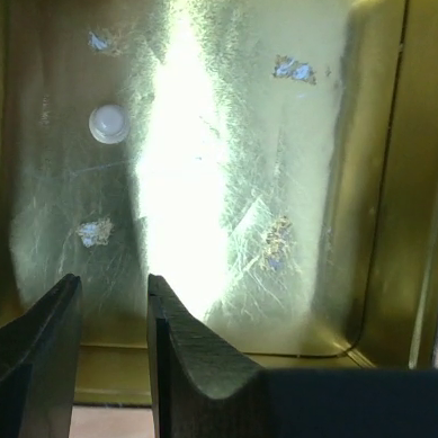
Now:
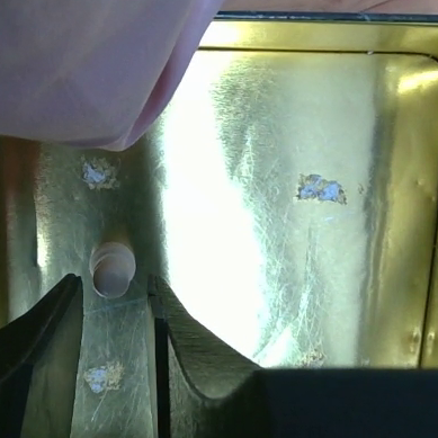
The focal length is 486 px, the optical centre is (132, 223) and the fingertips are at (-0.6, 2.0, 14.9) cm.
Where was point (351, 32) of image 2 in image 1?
out of view
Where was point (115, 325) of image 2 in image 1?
[108, 183]
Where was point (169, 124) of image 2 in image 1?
[165, 2]
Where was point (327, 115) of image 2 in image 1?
[302, 3]
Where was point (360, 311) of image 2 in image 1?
[326, 183]
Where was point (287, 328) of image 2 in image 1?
[261, 195]
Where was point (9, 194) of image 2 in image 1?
[19, 52]
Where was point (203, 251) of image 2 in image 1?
[189, 119]
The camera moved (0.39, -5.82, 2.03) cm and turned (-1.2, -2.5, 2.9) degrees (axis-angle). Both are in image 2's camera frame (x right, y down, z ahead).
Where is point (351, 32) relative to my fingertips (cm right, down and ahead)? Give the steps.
Same point in image 1: out of view, so can't triangulate
Estimated depth ≈ 15.1 cm
Right of the camera = (x - centre x) · depth / focal length = (351 - 132) · 15.1 / 486 = 6.8 cm
Down from the camera = (y - centre y) · depth / focal length = (32 - 223) · 15.1 / 486 = -5.9 cm
Offset = (right, down, depth) - fingertips = (6.8, -5.9, 15.1) - (-0.6, 2.0, 14.9) = (7.4, -7.9, 0.2) cm
Would the fingertips close on that exact spot? no
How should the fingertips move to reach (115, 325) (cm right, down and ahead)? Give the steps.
Same point in image 1: (108, 183)
Lens distortion: small
Corrected for the turn = (108, 183) rotated by (1.2, 2.5, -2.9) degrees = (127, 174)
Disparity in y = 174 - 325 = -151 px
Pixels from centre = 174 - 223 = -49 px
Depth = (focal length · move down - pixels from centre · move ahead) / disparity = (486 · (-5.82) - (-49) · 2.03) / (-151) = (-2828.52 - (-99.47)) / (-151) = -2729.05 / (-151) = 18.1 cm
Right of the camera = (x - centre x) · depth / focal length = (115 - 132) · 18.1 / 486 = -0.6 cm
Down from the camera = (y - centre y) · depth / focal length = (325 - 223) · 18.1 / 486 = 3.8 cm
Offset = (right, down, depth) - fingertips = (-0.6, 3.8, 18.1) - (-0.6, 2.0, 14.9) = (0.0, 1.8, 3.2) cm
Would the fingertips close on that exact spot? no
